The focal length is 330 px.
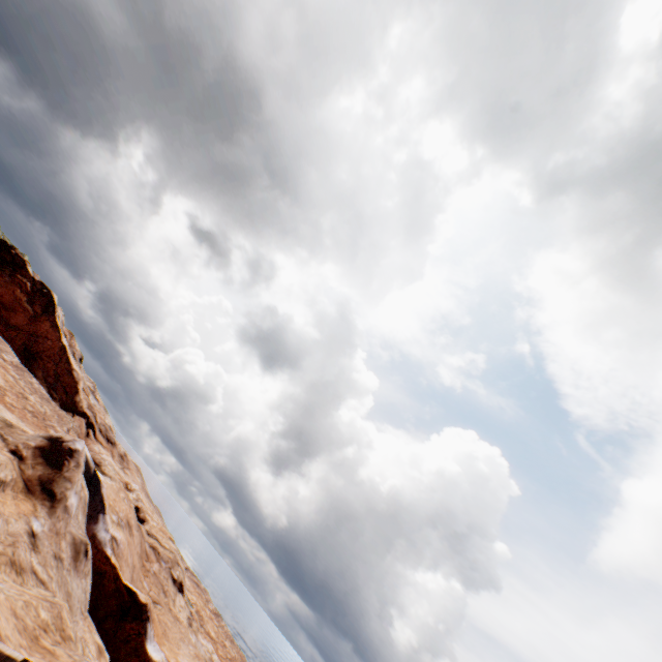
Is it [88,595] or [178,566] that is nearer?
[88,595]

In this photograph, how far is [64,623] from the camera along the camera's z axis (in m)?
13.0

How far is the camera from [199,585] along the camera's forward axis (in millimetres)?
54594

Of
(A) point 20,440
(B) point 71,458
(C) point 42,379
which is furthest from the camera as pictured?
(C) point 42,379

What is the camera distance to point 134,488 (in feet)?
139

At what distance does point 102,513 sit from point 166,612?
1182cm

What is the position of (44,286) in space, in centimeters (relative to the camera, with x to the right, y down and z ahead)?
(-3864, -608, 4472)

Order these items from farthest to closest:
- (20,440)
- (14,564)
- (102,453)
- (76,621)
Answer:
(102,453) → (20,440) → (76,621) → (14,564)

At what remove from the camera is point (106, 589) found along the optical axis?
23156mm

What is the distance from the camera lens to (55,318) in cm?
4366

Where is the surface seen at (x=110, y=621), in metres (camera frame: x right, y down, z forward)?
(-15.01, 19.72, 22.50)

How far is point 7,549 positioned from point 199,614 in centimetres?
4705

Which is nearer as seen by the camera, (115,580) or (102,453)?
(115,580)

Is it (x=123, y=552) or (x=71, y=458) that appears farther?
(x=123, y=552)

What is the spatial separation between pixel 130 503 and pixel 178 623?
11.7 metres

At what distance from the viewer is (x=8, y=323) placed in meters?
40.1

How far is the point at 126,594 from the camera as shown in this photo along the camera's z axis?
23.0 meters

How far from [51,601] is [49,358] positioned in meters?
39.6

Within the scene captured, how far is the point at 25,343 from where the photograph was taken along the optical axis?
3997 cm

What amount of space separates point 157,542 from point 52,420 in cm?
1781

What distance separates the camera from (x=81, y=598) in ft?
60.2

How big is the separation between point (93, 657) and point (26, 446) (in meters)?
11.3

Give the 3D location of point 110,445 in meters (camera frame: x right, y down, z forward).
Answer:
(-33.71, 17.45, 50.53)
